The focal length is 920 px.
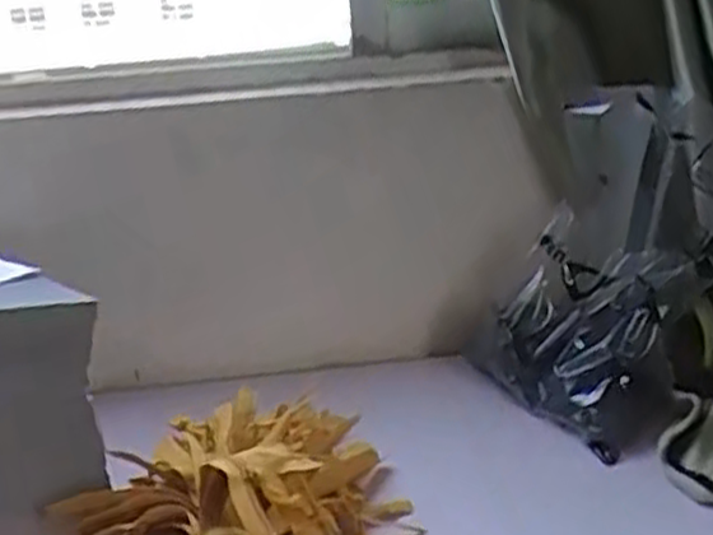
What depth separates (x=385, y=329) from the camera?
1.527 meters

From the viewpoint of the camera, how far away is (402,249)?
1.388m

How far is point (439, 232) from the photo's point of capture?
139.1 cm

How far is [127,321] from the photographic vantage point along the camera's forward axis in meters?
1.120

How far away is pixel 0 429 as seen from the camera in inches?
31.31

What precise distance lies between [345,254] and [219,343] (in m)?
0.229

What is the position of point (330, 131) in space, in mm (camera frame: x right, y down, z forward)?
(-30, -155, 1058)

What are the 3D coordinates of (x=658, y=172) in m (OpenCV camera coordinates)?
(0.300, -0.094, 0.916)

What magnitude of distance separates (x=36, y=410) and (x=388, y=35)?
21.13 inches

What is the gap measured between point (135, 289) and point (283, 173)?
219mm

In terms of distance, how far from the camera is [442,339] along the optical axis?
3.875ft

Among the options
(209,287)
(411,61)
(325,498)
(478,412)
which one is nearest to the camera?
(325,498)

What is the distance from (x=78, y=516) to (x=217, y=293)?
490 mm

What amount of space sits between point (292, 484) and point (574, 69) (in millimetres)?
566

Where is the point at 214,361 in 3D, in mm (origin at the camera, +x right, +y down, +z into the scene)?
(-194, 128, 1264)

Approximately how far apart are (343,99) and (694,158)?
0.376 meters

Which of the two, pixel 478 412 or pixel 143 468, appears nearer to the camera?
pixel 143 468

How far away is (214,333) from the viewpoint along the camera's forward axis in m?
1.227

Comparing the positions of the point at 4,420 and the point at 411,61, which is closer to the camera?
the point at 4,420

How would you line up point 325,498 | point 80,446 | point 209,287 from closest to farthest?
1. point 325,498
2. point 80,446
3. point 209,287

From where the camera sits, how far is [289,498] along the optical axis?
65.8 centimetres

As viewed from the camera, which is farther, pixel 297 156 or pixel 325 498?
pixel 297 156

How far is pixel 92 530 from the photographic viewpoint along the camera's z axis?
0.747 m
